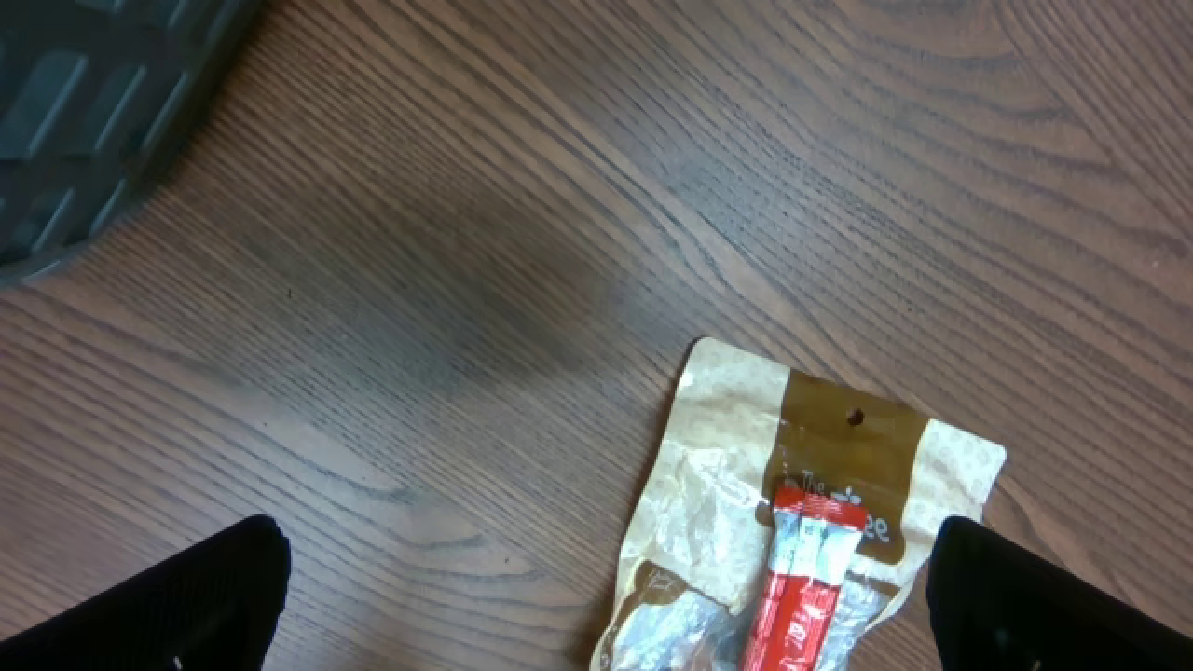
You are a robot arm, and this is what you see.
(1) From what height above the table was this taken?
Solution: 9.2in.
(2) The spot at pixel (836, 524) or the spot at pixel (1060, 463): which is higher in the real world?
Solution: The spot at pixel (836, 524).
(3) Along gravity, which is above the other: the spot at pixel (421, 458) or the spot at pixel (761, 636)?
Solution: The spot at pixel (761, 636).
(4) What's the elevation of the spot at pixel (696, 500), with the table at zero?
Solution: 0.7in.
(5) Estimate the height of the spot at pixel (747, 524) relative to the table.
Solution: 0.9in.
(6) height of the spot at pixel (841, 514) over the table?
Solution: 1.5in.
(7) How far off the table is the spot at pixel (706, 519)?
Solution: 0.7in.
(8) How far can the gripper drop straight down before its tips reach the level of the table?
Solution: 5.9in.
